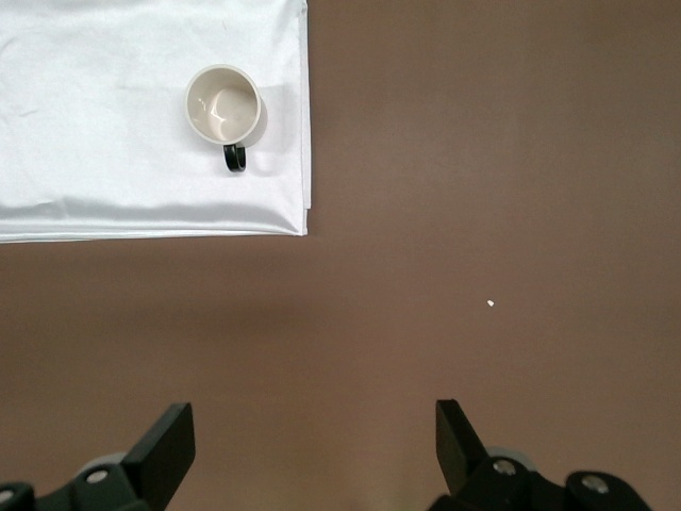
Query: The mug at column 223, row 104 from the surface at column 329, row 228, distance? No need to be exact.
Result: ~231 millimeters
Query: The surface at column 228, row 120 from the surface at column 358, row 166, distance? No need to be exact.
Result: ~197 millimeters
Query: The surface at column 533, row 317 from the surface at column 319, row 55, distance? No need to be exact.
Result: ~507 millimeters
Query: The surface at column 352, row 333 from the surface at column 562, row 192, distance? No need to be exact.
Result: ~381 millimeters
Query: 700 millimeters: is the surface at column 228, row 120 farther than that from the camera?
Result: no
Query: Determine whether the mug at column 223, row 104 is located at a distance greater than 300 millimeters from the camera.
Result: yes
